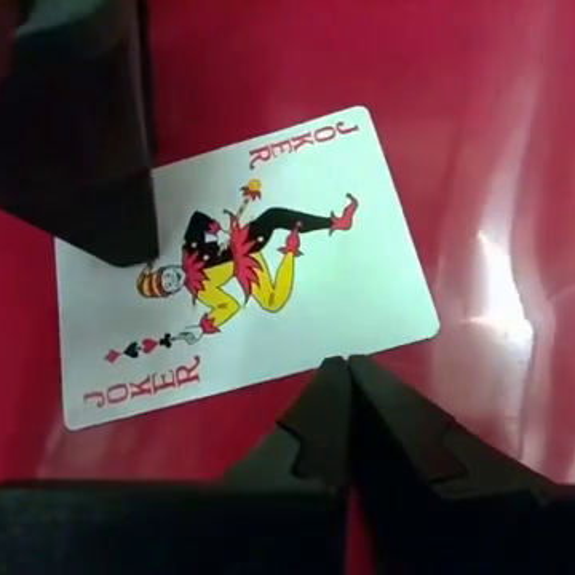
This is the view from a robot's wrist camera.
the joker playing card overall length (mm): 86
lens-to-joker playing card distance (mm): 115
